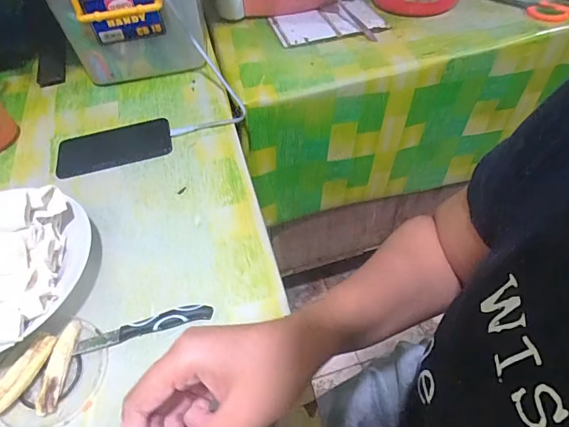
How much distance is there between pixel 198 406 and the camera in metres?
0.266

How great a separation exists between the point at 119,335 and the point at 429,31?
72.9cm

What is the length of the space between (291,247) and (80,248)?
0.575 metres

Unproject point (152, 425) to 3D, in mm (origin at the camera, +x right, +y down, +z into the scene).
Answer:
(-78, 125, 240)

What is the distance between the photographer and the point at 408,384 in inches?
19.10

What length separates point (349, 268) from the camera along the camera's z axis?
126.3 cm

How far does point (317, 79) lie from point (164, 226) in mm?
362

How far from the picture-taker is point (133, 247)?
460mm

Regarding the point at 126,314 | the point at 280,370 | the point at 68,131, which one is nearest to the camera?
the point at 280,370

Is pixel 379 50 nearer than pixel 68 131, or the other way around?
pixel 68 131

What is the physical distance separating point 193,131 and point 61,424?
37.7 centimetres

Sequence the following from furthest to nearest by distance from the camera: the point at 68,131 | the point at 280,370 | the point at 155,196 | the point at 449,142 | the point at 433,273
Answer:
the point at 449,142 → the point at 68,131 → the point at 155,196 → the point at 433,273 → the point at 280,370

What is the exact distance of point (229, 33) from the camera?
75.8cm

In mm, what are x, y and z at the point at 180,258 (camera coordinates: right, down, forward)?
(-114, 49, 447)

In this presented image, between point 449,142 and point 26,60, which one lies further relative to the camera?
point 449,142

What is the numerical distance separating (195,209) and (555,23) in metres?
0.712

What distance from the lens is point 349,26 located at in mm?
776

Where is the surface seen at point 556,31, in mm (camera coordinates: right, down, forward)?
(473, -317, 724)

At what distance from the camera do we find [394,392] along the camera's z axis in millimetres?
487

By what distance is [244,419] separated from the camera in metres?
0.222

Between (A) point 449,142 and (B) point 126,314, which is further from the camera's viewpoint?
(A) point 449,142

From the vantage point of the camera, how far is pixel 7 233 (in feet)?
1.247

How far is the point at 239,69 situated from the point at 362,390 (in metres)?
0.530
